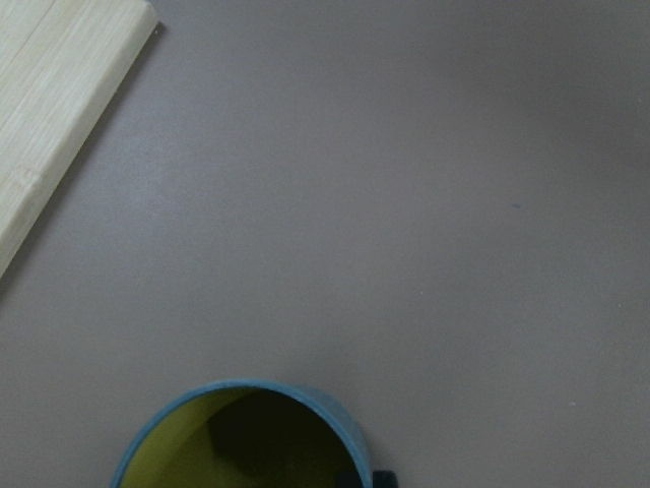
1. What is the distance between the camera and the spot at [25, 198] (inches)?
It's 10.8 in away.
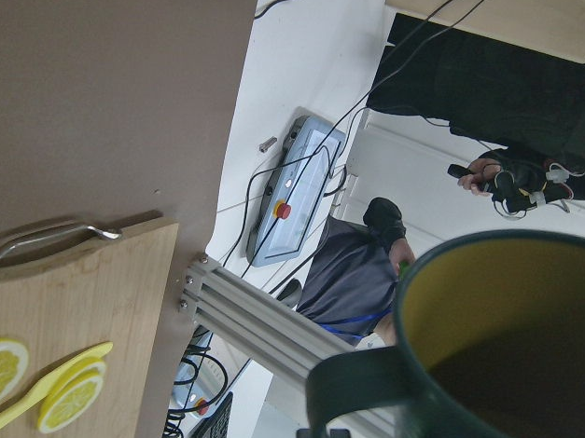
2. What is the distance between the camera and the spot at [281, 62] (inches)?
It's 25.7 in away.
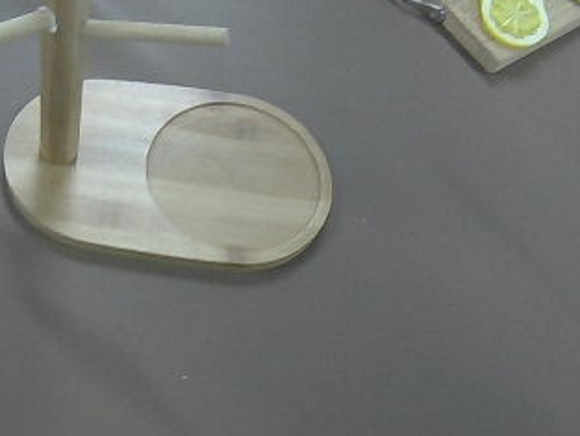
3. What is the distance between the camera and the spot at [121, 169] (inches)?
It's 22.2 in away.
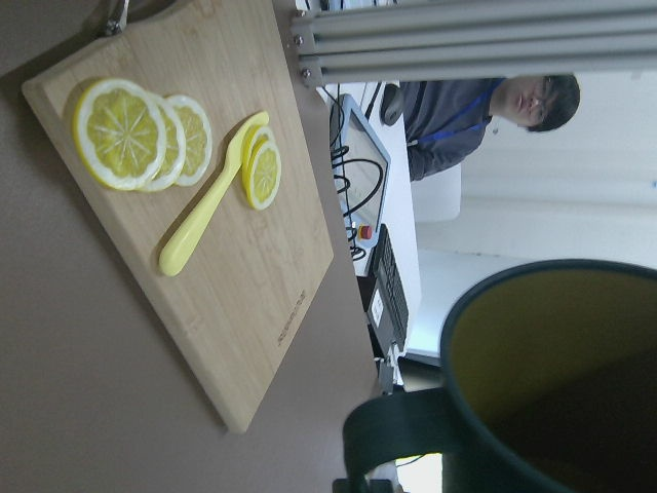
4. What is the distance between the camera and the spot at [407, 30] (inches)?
It's 16.8 in away.
